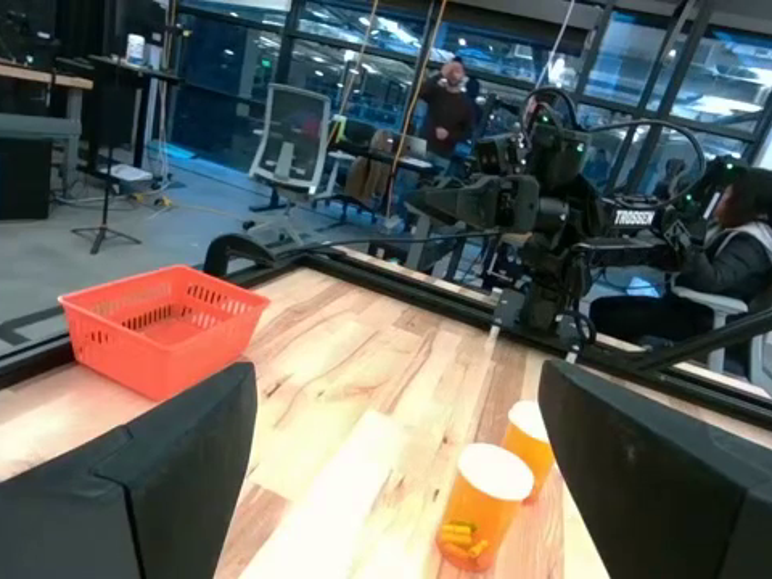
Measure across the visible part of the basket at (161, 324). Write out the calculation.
Real size ≈ 15.9 cm
Edges: (76, 357), (267, 305)
Size in pixels = √((267 - 76)² + (357 - 305)²) = 198 px
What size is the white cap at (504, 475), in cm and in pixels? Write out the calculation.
Real size ≈ 4.4 cm
Edges: (462, 455), (531, 489)
Size in pixels = √((531 - 462)² + (489 - 455)²) = 77 px
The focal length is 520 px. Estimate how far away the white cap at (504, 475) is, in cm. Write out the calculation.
Depth = focal length × real size / size in pixels = 520 × 4.4 / 77 = 29.7 cm
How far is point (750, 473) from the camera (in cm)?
6.0
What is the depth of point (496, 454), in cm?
32.7
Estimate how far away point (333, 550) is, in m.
0.31
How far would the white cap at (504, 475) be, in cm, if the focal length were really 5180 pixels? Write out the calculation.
Depth = focal length × real size / size in pixels = 5180 × 4.4 / 77 = 296.0 cm
